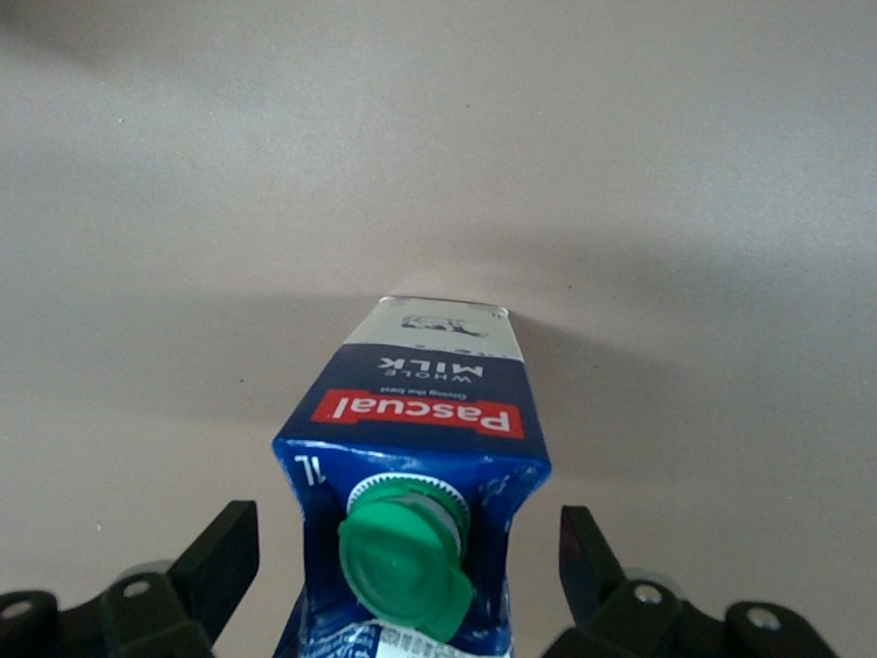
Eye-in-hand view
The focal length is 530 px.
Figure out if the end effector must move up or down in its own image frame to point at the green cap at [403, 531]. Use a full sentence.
Going by the hand-eye camera, the hand must shift toward the green cap at [403, 531] up.
